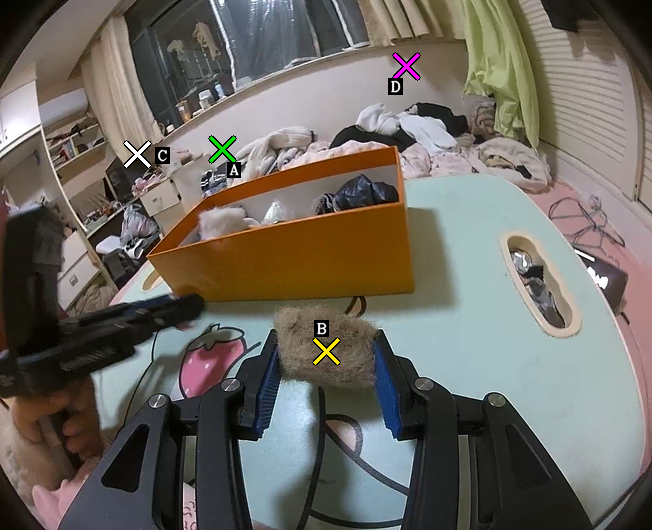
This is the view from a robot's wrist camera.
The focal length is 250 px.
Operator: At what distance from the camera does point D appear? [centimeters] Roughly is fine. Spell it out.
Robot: Eighty centimetres
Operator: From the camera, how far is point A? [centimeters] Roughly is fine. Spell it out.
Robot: One hundred twenty-nine centimetres
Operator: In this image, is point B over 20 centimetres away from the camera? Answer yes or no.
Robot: No
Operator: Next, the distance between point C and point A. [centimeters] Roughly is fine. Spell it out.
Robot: Seventy-four centimetres
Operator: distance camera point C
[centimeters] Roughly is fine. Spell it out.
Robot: One hundred twenty-seven centimetres
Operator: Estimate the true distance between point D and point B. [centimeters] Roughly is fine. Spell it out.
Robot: One hundred twenty-five centimetres
